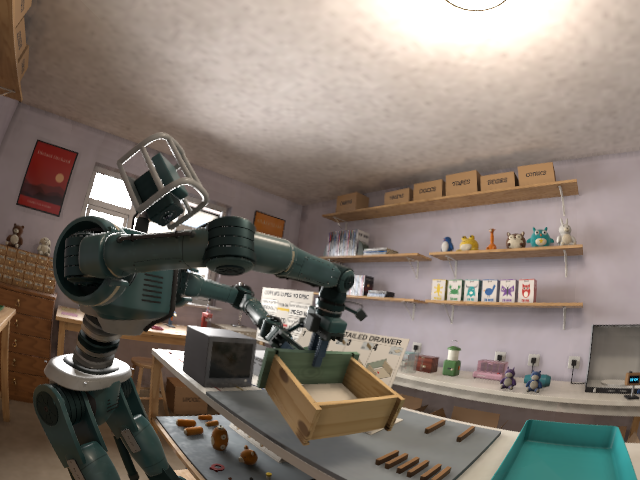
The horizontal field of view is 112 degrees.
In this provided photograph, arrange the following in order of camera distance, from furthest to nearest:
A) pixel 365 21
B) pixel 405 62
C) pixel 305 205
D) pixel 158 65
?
pixel 305 205 > pixel 158 65 > pixel 405 62 > pixel 365 21

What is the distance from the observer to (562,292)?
5.894 feet

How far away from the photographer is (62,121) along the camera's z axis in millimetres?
2138

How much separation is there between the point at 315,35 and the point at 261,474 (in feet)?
6.231

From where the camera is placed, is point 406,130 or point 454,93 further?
point 406,130

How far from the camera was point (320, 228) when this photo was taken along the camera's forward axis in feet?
12.254

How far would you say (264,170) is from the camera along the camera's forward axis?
3.088 metres

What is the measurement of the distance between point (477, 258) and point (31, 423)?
3.415 metres

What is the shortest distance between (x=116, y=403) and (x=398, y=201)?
251.2cm

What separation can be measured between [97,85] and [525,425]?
284.4cm

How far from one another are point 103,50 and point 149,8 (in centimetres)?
52.6

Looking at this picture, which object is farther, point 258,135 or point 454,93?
point 258,135

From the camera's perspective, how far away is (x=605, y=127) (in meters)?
1.425

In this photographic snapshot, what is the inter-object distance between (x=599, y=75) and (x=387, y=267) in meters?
2.306

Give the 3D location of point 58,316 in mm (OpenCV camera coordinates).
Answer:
(-1757, 514, 1667)

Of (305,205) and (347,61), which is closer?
(347,61)

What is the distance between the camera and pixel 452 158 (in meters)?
2.327

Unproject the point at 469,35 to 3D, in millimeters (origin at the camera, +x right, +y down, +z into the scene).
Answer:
(668, -914, 1159)

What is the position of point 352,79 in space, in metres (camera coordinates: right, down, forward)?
(0.178, -0.878, 1.640)

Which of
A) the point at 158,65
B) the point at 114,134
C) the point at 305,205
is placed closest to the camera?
the point at 158,65

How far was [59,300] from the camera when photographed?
2106 millimetres

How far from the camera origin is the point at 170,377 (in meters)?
2.626

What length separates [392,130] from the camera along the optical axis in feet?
6.889
